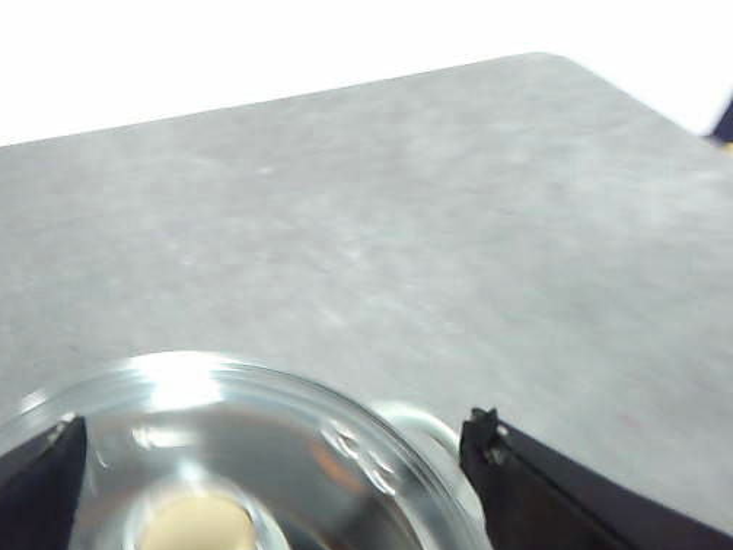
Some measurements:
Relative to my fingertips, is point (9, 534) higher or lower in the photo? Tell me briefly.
In the photo, point (9, 534) appears lower than the fingertips.

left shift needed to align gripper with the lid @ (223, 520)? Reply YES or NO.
YES

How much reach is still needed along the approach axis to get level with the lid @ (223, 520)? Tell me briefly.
The remaining forward travel before the fingers are even with the lid @ (223, 520) is 0.063 m.

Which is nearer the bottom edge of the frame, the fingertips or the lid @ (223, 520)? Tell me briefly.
The lid @ (223, 520) is closer to the bottom edge than the fingertips.

